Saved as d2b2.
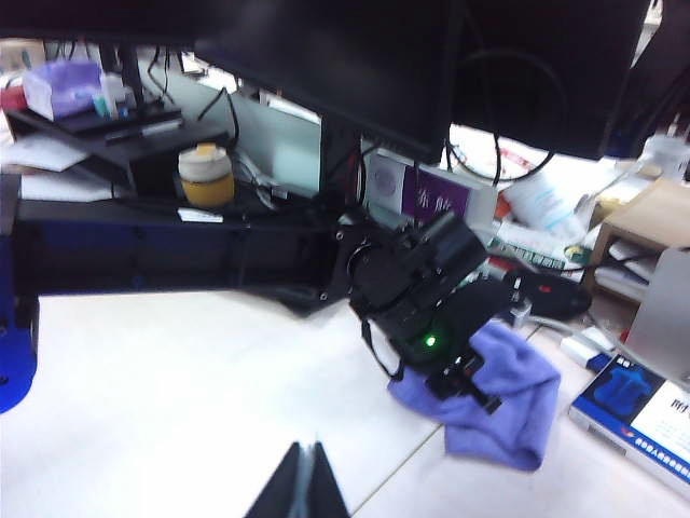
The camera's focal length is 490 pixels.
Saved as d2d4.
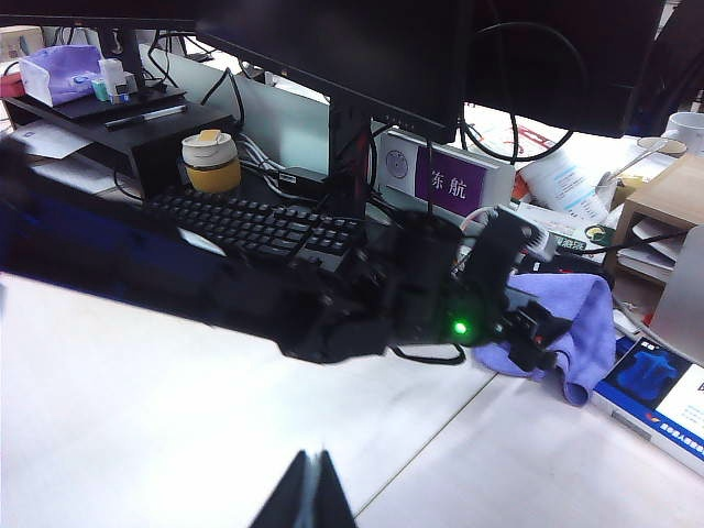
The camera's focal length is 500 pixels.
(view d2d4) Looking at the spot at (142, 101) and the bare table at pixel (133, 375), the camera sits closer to the bare table at pixel (133, 375).
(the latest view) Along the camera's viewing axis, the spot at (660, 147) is 34.3 inches out.
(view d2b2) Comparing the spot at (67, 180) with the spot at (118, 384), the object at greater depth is the spot at (67, 180).
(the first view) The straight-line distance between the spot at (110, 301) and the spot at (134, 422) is 9.0 inches.
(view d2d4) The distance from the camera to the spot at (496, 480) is 17.8 inches.
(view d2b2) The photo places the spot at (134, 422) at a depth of 20.4 inches.
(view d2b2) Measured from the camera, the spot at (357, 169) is 27.3 inches away.
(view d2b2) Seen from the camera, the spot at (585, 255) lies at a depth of 26.5 inches.
